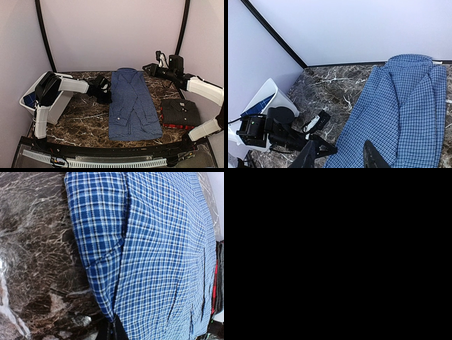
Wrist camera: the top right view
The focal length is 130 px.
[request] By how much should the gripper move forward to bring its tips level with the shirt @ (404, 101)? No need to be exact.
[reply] 23 cm
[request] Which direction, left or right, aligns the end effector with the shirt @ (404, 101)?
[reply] right
